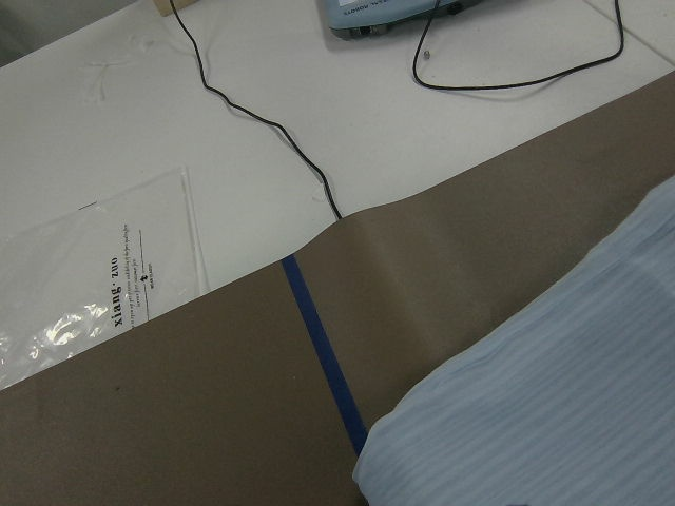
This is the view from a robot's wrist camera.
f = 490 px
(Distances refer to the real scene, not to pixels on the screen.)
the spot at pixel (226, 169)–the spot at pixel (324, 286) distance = 29 cm.
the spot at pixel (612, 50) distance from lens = 50 cm.
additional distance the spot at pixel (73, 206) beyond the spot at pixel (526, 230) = 27 cm.
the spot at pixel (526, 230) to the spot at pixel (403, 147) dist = 23 cm.
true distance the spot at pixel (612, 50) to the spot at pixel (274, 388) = 48 cm.
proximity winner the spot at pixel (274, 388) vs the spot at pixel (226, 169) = The spot at pixel (274, 388).
